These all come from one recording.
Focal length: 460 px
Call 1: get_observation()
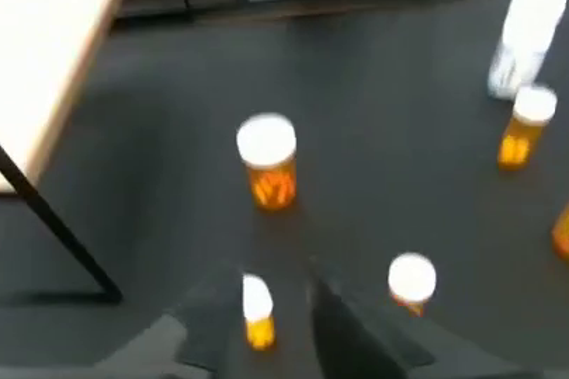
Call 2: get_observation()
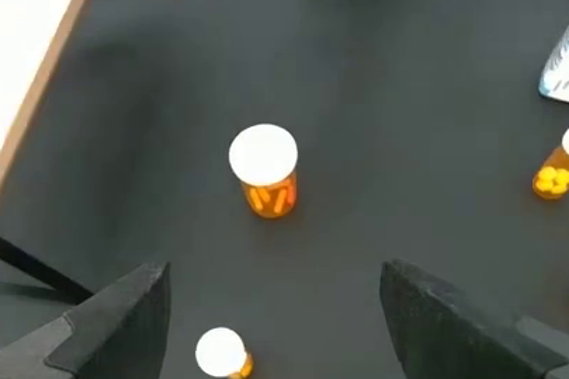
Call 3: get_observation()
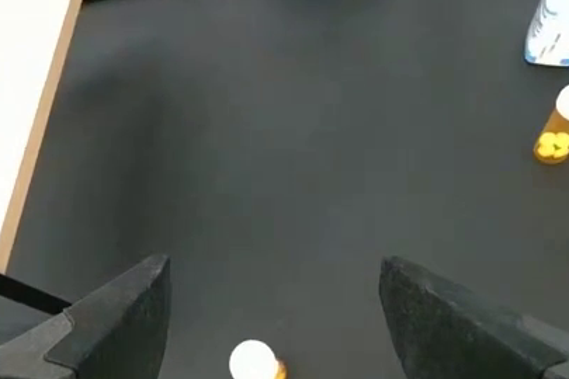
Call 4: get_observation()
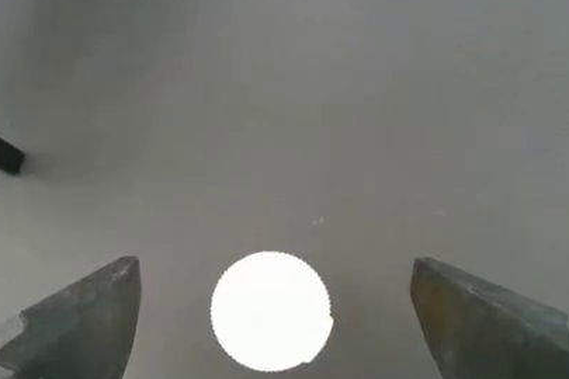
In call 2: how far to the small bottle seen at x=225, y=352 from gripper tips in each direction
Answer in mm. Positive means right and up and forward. -15, -115, 121
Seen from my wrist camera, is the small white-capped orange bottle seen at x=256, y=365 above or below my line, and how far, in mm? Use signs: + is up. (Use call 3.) -123
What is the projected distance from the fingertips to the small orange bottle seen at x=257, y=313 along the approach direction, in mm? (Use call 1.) 143
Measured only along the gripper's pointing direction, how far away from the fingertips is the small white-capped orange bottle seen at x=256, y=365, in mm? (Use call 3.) 120
